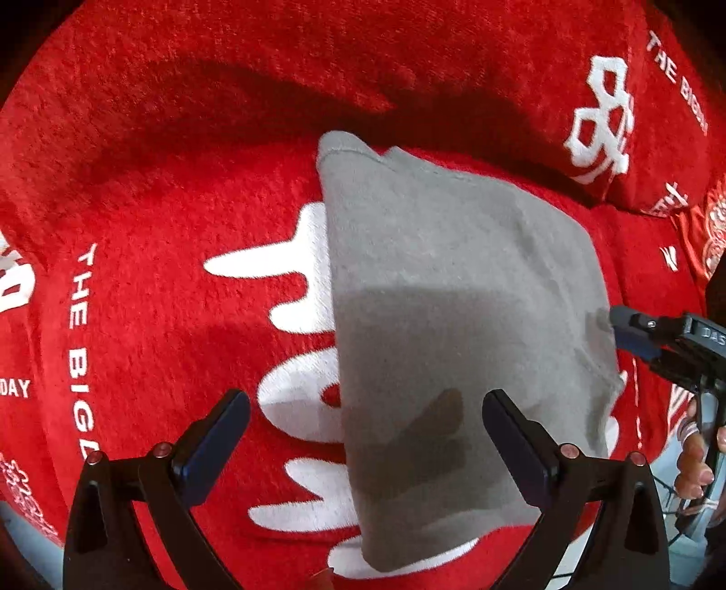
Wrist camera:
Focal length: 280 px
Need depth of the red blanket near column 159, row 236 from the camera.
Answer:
19.5 cm
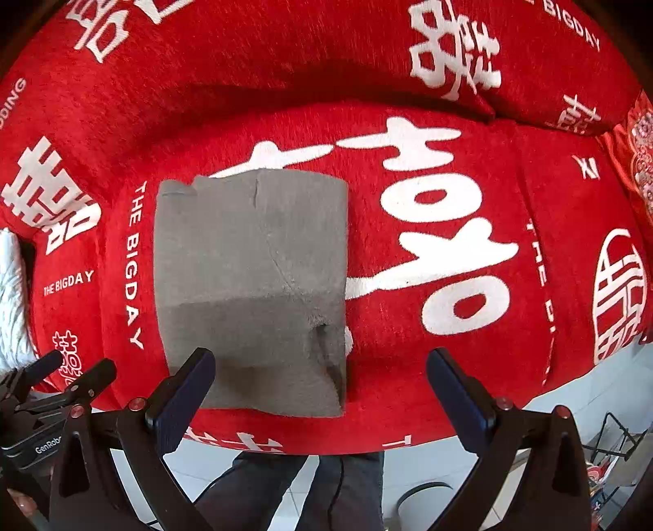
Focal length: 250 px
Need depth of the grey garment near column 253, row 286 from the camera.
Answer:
24.5 cm
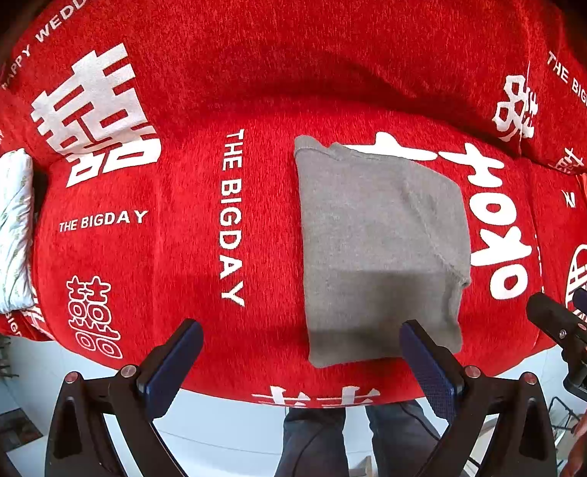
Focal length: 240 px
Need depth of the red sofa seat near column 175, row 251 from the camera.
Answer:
35.7 cm
